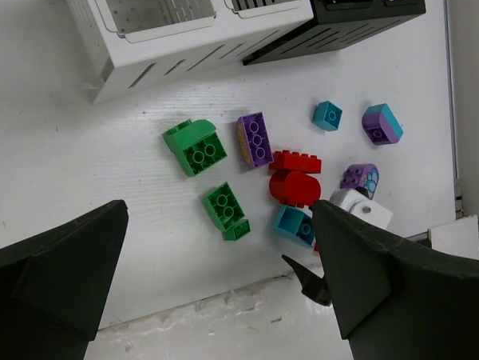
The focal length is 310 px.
A point further along the ray from the purple-and-teal lego seen at <382, 128> past the purple lego seen at <251, 130> lies on which side of the purple lego seen at <251, 130>, left or right? Answer: left
After swapping the purple-and-teal lego seen at <382, 128> with the red lego seen at <287, 160>, is the red lego seen at <287, 160> on the left or right side of the purple-and-teal lego seen at <382, 128>, as seen by the camera? Answer: right
After mirroring the image top-to-bottom, is the black container seen at <354, 7> on the right or left side? Answer: right
